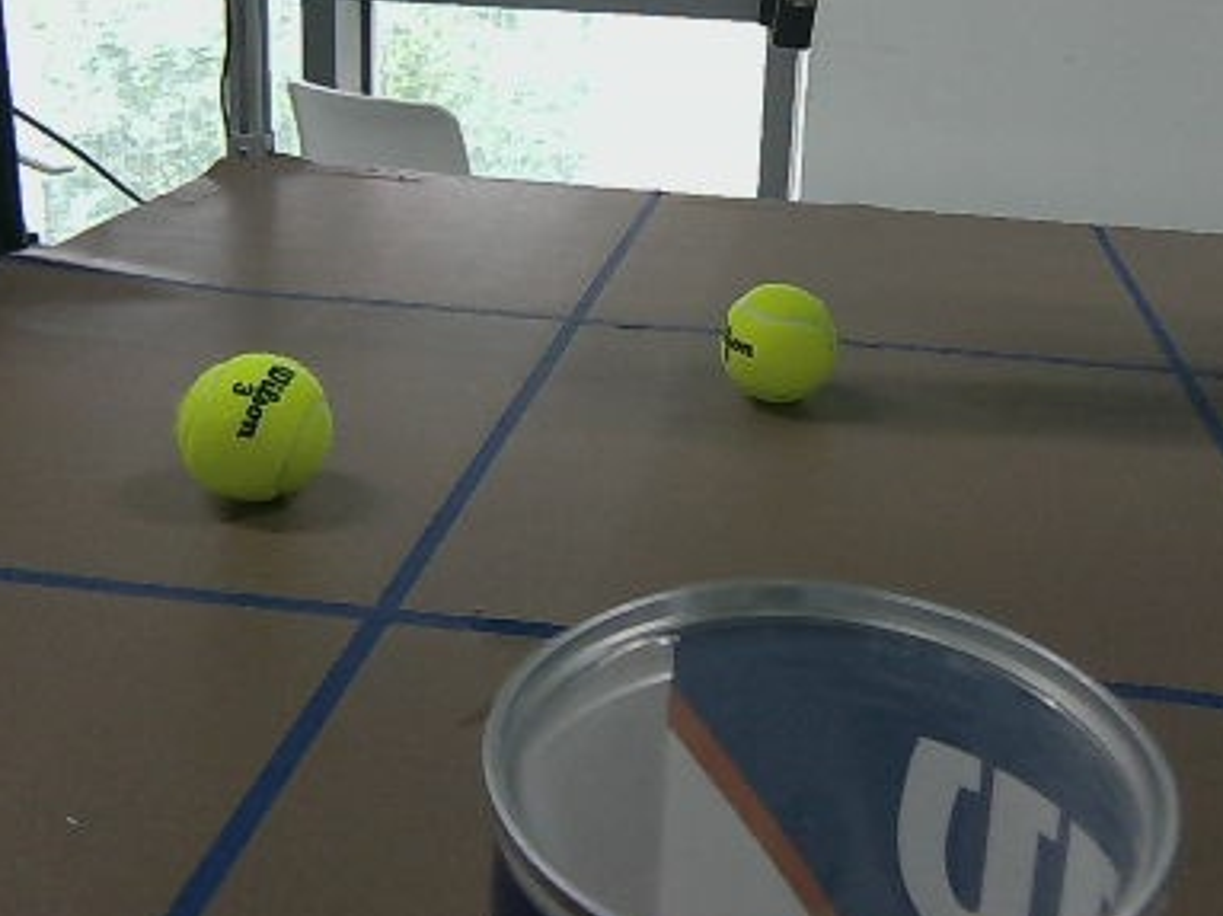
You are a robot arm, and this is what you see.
The true width of the ball near x=253, y=410 is 0.067 meters.
The estimated depth of the ball near x=253, y=410 from the camera is 0.670 meters.
